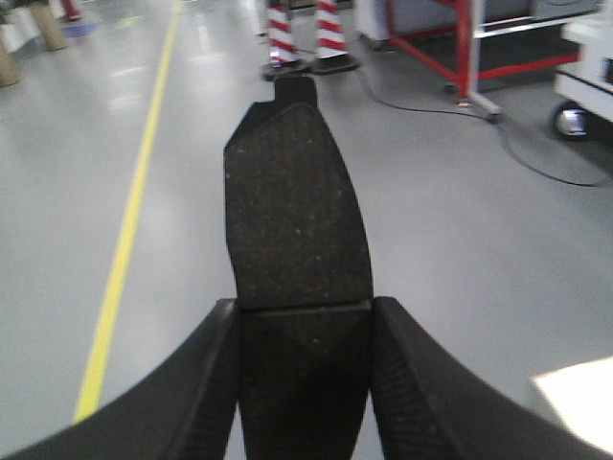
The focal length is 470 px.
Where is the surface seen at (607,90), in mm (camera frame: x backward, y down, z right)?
(-2000, -526, 1271)

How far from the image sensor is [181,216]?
7.096 feet

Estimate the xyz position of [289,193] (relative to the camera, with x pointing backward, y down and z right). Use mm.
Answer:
(-123, -6, -4)

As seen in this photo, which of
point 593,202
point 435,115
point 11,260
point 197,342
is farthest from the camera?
point 435,115

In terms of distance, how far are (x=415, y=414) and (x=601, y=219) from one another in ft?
6.673

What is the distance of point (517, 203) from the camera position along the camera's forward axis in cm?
195.6

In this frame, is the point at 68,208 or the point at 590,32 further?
the point at 68,208

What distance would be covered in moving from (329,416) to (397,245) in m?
1.738

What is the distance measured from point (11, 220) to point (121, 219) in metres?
0.595

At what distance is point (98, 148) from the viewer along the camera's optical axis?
2968 mm

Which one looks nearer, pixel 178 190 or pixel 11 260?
pixel 11 260

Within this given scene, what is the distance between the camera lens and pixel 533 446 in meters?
0.064

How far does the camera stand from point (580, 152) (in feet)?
7.266

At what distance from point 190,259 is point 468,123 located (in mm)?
1714

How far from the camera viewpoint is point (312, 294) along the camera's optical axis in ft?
0.388

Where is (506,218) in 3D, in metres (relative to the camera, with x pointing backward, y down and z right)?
(-1.887, 0.011, 0.797)

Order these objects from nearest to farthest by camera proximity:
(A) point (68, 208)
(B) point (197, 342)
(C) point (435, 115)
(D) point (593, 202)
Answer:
(B) point (197, 342), (D) point (593, 202), (A) point (68, 208), (C) point (435, 115)

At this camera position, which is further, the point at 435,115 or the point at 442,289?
the point at 435,115

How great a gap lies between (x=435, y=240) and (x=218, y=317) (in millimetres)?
1801

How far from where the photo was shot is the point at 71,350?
5.064ft

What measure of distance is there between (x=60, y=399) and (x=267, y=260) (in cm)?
154.4

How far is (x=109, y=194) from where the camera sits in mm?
2429

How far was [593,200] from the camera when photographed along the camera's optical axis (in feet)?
6.235
